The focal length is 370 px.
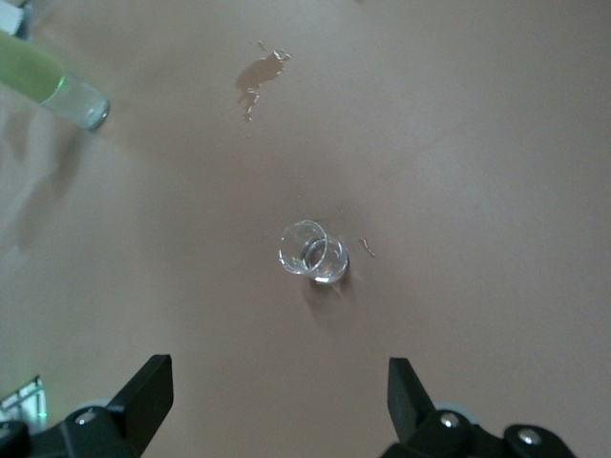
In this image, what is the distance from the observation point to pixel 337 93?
17.01 inches

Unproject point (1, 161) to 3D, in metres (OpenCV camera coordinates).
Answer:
(-0.640, -0.144, 0.764)

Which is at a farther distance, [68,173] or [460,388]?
[68,173]

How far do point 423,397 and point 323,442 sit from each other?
24.6cm

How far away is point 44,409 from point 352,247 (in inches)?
18.62

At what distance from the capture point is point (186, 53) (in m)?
0.592

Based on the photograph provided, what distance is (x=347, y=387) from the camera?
1.077ft

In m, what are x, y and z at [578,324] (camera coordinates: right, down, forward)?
(0.199, 0.069, 0.269)

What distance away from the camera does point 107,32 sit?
73.6cm

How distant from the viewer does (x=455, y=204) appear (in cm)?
33.4

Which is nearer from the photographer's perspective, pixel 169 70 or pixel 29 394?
pixel 29 394

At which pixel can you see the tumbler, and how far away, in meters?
(314, 257), 0.377 meters

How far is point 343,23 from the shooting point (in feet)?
1.516

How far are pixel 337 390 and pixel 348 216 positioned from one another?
0.167 metres

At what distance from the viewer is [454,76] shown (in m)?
0.372

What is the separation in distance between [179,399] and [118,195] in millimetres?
322

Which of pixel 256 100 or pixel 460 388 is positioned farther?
pixel 256 100

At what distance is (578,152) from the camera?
30.3 centimetres
